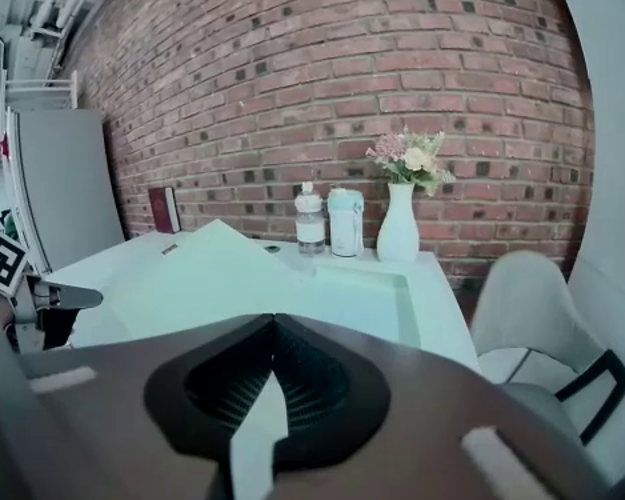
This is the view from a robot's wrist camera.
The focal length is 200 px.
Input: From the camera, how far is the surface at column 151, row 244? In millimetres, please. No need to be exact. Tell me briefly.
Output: About 679 millimeters.
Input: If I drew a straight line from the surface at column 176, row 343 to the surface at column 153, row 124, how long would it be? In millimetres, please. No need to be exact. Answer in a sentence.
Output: The distance is about 1034 millimeters.
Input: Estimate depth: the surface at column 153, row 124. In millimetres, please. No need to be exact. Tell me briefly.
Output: Roughly 615 millimeters.
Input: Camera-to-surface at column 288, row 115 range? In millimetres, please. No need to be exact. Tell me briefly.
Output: Estimated at 504 millimeters.
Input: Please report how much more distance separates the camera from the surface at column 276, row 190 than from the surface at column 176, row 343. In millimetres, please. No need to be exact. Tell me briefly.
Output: About 555 millimeters.
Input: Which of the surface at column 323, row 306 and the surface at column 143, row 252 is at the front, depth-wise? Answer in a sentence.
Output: I'd say the surface at column 323, row 306.
